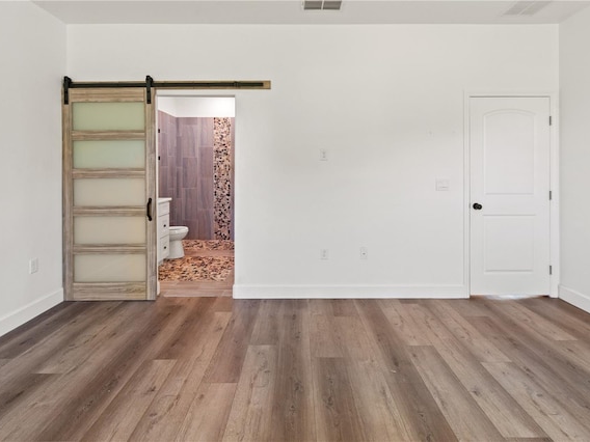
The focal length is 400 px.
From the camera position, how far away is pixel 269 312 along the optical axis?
3.71m

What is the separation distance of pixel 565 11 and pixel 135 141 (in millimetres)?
4365

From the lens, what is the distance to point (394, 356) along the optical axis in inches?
106

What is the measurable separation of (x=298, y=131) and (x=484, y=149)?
195cm

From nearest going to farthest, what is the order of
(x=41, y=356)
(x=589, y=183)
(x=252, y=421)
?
1. (x=252, y=421)
2. (x=41, y=356)
3. (x=589, y=183)

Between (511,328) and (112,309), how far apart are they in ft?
11.7

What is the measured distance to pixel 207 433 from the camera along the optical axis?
73.5 inches

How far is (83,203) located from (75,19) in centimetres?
182

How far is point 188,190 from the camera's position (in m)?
7.90

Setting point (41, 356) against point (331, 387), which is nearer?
point (331, 387)

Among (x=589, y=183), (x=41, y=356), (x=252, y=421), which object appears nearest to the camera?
(x=252, y=421)

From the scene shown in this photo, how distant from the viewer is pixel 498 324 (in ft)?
11.0

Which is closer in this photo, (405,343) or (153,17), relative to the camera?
(405,343)

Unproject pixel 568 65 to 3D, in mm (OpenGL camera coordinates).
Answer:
(2712, 1538, -3911)

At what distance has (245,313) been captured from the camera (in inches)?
145

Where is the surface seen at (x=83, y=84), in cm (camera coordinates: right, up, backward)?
(-215, 139, -410)

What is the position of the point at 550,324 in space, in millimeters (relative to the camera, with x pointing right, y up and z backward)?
(2153, -873, -3335)

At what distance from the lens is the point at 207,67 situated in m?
4.11

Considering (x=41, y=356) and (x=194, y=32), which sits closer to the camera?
(x=41, y=356)

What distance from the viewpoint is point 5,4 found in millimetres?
3201

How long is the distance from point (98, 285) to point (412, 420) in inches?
134

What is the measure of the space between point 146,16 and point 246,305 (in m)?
2.97

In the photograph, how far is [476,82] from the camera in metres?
4.08
